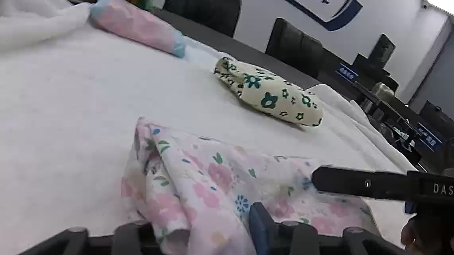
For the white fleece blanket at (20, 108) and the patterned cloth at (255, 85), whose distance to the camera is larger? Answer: The more distant is the patterned cloth.
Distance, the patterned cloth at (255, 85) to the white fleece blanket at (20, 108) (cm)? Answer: Approximately 33.1 centimeters.
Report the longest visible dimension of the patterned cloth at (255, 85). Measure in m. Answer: I'd put the patterned cloth at (255, 85) at 0.213 meters.
